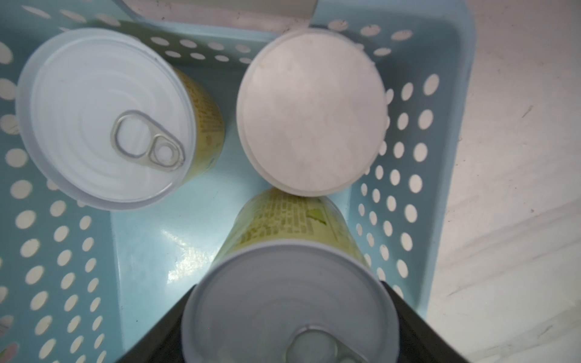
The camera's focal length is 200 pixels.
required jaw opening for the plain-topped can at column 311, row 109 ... 6.4 cm
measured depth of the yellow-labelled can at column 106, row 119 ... 9.2 cm
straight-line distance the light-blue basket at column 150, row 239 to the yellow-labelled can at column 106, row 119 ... 10.5 cm
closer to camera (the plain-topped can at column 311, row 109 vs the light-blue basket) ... the plain-topped can
